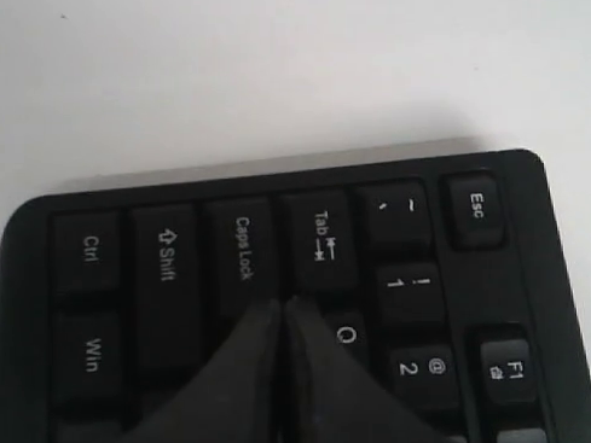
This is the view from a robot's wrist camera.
Query: Is it the point at (542, 53) or the point at (80, 392) that's closer to the camera?
Result: the point at (80, 392)
Query: The point at (106, 366) is how far from the camera? Roughly is fine.
Result: 0.14 metres
Query: whether the point at (25, 222) is farther from the viewer than the point at (378, 423)
Write 1 for yes and 0 for no.
Result: 1
Query: Could you tell me how far apart the point at (361, 173) and the point at (25, 222) really are? Roughly is fine.
Result: 0.09 metres
Query: Taking depth into account, what's the distance between the point at (97, 210) and the point at (80, 392)? Roughly is fine.
Result: 0.04 metres
Query: Depth of the point at (361, 173) from the viewer? Roughly is fine.
Result: 0.15 metres
Query: In this picture, how far from the camera is the point at (97, 210)? Roughly is fine.
Result: 0.15 metres
